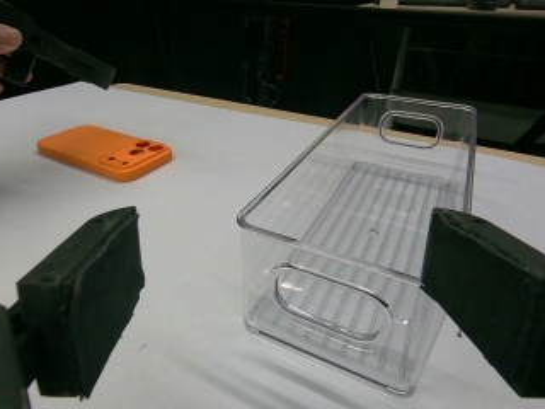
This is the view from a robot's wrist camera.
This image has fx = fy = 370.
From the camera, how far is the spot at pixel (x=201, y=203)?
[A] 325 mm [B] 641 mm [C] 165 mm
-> A
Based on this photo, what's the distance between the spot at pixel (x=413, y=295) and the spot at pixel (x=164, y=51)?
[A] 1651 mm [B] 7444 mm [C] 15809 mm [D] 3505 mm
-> A
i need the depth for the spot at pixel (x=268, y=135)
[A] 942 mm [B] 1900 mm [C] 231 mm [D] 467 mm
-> D
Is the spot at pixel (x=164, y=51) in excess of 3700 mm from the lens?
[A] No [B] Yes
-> A
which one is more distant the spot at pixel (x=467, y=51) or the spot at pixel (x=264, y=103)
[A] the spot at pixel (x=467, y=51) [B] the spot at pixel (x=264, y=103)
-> B
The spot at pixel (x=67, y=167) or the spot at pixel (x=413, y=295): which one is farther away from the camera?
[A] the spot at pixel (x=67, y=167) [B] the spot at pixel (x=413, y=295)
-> A
